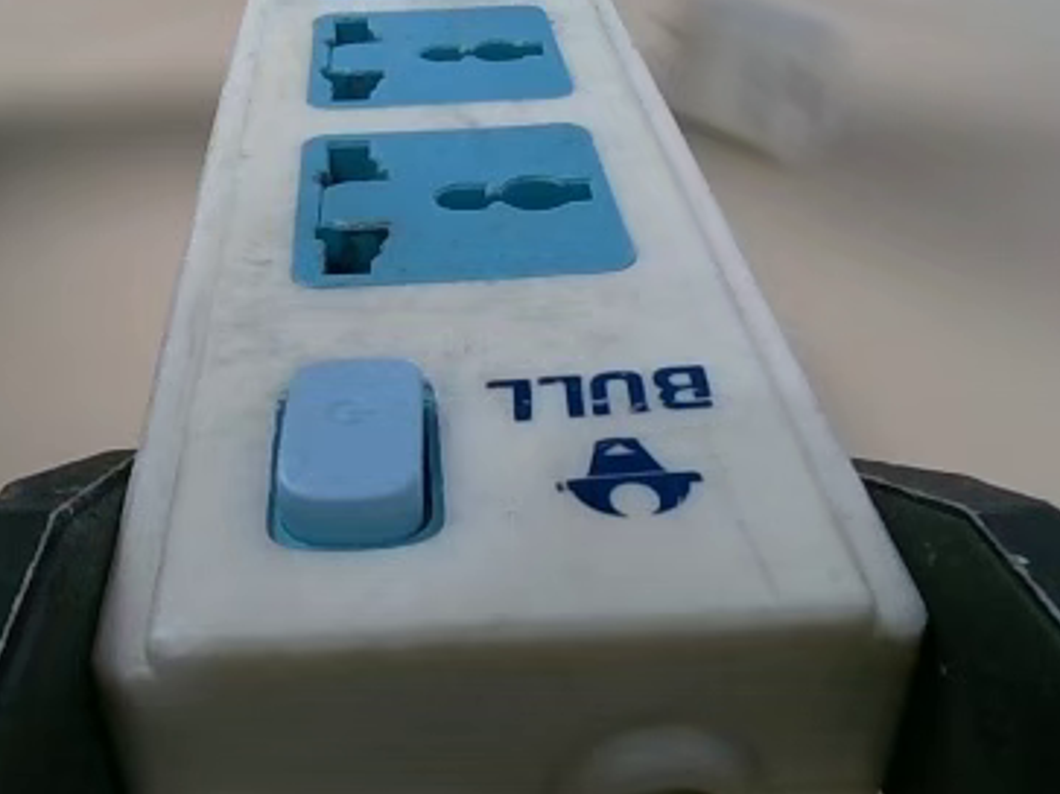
the small blue switch at 351,480_width ... 10 mm.
Distance (the power strip at 506,553, the small blue switch at 351,480) ... 11 mm.
